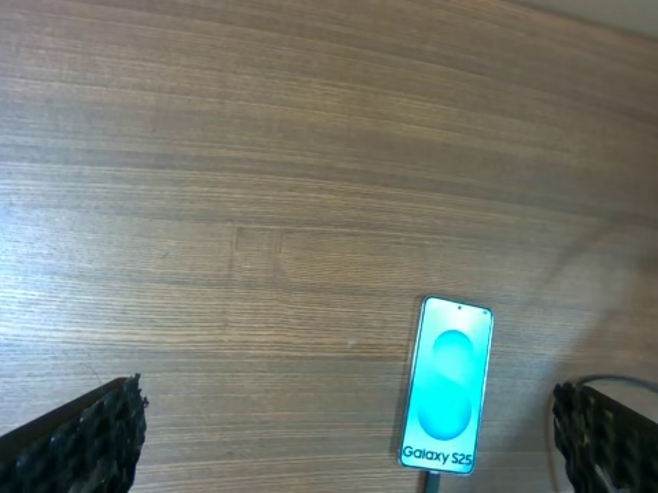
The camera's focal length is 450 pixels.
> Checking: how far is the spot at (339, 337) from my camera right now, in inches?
The spot at (339, 337) sits about 15.0in away.
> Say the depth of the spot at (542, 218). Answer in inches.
About 17.4in.
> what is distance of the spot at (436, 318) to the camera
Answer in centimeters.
About 39.3cm from the camera.
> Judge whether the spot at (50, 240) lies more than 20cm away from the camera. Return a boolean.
true
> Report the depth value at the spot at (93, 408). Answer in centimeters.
Roughly 8.4cm.
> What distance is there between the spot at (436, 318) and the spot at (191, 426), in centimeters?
About 22.0cm apart.
